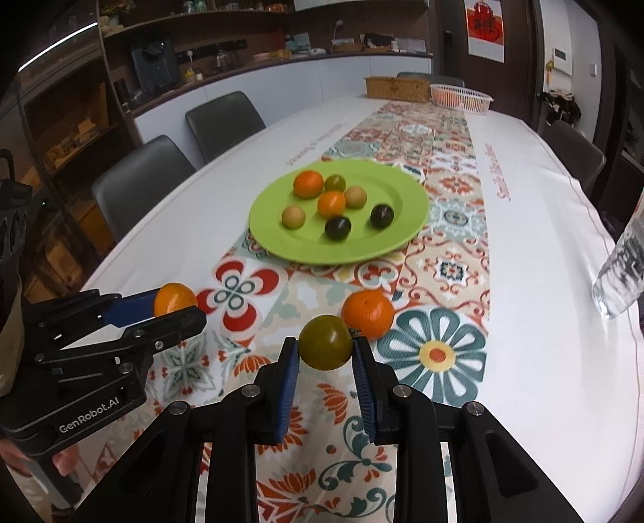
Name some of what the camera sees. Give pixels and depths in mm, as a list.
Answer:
- olive-green fruit (326,342): 112 mm

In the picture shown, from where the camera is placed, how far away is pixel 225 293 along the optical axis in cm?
24.4

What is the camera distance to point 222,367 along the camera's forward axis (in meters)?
0.190

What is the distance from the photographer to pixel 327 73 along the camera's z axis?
4.899ft

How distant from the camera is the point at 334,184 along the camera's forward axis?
30.8 centimetres

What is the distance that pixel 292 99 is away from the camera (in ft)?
4.412

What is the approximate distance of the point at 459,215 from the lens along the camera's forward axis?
0.274 meters

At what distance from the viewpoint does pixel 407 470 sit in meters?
0.044

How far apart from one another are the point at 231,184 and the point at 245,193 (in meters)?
0.065

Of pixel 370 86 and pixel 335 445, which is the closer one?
pixel 335 445

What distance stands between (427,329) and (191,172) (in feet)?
3.043

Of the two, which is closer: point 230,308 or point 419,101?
point 230,308

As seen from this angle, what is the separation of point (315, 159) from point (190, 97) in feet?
2.900

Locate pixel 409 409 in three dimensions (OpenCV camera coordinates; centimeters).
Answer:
(2.6, 4.1, 6.7)

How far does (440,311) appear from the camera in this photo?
0.643ft

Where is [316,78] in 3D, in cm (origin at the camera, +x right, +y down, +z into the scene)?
(-7.0, -155.3, 148.0)

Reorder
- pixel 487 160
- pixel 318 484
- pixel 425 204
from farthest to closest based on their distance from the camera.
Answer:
pixel 487 160 > pixel 425 204 > pixel 318 484

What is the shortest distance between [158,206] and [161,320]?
1.449ft
